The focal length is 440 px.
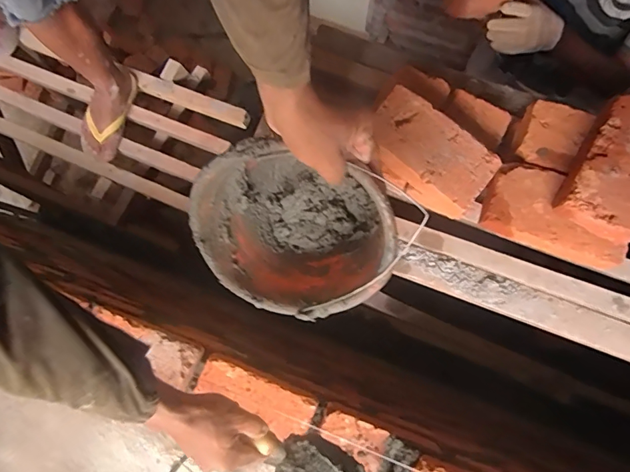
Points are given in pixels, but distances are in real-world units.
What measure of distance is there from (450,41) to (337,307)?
1735 mm

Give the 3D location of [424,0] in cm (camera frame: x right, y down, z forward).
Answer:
(43.0, -92.8, 172.3)

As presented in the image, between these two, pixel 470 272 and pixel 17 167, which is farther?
pixel 17 167

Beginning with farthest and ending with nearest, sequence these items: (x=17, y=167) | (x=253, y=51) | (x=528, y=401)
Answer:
(x=17, y=167)
(x=528, y=401)
(x=253, y=51)

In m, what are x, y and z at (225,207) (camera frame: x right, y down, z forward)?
(-0.119, -0.039, 0.577)

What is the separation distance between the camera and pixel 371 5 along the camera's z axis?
194.0 cm

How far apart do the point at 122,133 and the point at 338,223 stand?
0.771m

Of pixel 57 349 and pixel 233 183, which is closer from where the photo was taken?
pixel 57 349

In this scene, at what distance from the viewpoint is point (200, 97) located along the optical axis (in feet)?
3.692

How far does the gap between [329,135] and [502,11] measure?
64.9 cm

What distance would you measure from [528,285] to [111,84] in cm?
100.0

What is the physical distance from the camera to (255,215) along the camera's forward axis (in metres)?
0.626

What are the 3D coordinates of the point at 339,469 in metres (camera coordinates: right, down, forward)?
(0.030, 0.291, 0.546)

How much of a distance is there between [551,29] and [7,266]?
3.253 feet

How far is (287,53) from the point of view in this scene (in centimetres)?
35.1

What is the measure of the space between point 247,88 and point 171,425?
2.133 meters

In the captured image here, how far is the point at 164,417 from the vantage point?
460mm

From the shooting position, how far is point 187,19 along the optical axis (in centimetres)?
237.4

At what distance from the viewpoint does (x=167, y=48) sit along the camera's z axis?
228.8 centimetres

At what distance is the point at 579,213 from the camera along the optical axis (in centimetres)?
58.9

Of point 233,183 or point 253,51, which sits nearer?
point 253,51

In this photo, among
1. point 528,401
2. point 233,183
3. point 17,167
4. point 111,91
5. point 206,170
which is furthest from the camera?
point 17,167

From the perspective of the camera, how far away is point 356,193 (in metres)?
0.600
